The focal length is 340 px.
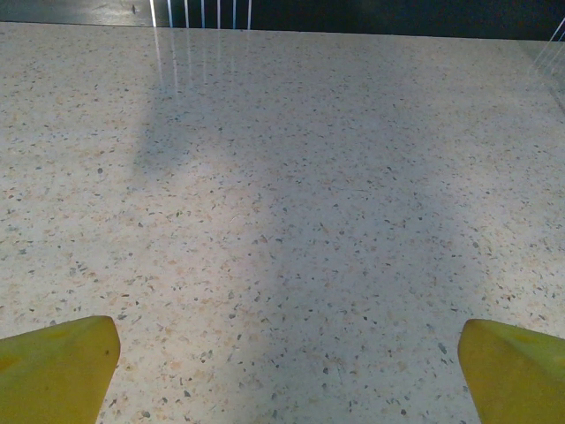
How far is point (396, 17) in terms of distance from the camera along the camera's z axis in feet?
1.52

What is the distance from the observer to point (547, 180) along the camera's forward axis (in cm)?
29.0

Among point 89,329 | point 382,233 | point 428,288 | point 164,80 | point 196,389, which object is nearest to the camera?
point 89,329

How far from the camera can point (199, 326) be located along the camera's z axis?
16.8cm

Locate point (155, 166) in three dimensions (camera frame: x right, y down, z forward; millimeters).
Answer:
(-88, -31, 239)

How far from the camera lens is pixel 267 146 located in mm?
270

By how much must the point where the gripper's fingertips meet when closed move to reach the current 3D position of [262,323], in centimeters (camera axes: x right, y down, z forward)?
(-1.1, 2.2, 8.0)

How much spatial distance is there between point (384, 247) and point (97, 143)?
0.701ft

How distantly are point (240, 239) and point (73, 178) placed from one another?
0.387 feet

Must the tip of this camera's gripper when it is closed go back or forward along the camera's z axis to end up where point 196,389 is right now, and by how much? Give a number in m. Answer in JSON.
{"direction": "forward", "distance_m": 0.056}

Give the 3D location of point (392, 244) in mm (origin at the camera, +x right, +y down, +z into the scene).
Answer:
(70, 21, 219)

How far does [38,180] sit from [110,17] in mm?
262

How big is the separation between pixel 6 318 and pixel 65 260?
36 millimetres

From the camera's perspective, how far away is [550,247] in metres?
0.24

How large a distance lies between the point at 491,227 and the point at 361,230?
0.10m

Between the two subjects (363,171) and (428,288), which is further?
(363,171)

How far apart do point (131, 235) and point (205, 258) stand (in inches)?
1.80

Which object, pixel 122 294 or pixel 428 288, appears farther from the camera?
pixel 428 288

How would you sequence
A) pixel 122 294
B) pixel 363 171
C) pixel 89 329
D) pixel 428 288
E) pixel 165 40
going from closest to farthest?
pixel 89 329
pixel 122 294
pixel 428 288
pixel 363 171
pixel 165 40

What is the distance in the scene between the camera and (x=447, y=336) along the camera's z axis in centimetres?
18.1

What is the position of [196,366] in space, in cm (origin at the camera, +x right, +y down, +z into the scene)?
(-3.9, 7.0, 15.6)

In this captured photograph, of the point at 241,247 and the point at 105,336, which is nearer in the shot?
the point at 105,336

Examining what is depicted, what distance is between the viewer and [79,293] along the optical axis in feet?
0.56

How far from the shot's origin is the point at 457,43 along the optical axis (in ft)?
1.60

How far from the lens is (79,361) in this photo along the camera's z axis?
7.8cm

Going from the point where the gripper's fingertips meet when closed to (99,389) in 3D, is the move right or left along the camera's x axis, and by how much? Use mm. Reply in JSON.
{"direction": "left", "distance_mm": 48}

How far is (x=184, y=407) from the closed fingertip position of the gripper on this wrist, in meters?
0.08
